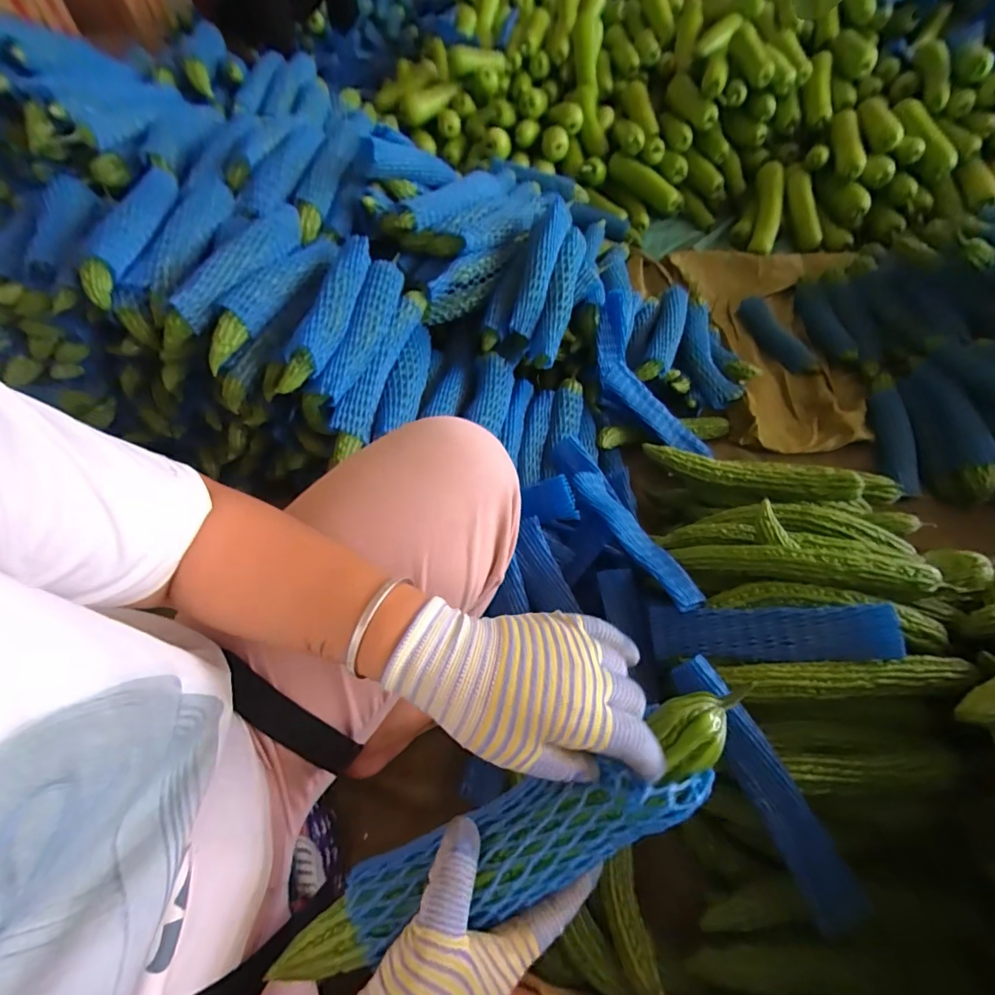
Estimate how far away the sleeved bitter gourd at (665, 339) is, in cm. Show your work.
Edge pixels: (682, 286), (648, 381)
True span ≈ 19.6 cm
Span in the image = sqrt((682 - 648)^2 + (381 - 286)^2) = 101 px
Focal length ≈ 460 px
Depth = focal length * true span / span in the image = 460 * 19.6 / 101 = 89.3 cm
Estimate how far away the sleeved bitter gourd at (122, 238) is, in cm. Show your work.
Edge pixels: (166, 169), (87, 298)
True span ≈ 21.3 cm
Span in the image = sqrt((166 - 87)^2 + (298 - 169)^2) = 151 px
Depth = focal length * true span / span in the image = 460 * 21.3 / 151 = 64.9 cm
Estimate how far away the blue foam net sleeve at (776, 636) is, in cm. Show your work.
Edge pixels: (651, 634), (901, 632)
True span ≈ 27.7 cm
Span in the image = sqrt((901 - 651)^2 + (634 - 632)^2) = 250 px
Depth = focal length * true span / span in the image = 460 * 27.7 / 250 = 51.0 cm
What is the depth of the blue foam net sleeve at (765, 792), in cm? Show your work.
Edge pixels: (691, 659), (852, 928)
True span ≈ 30.2 cm
Span in the image = sqrt((852 - 691)^2 + (928 - 659)^2) = 313 px
Depth = focal length * true span / span in the image = 460 * 30.2 / 313 = 44.4 cm
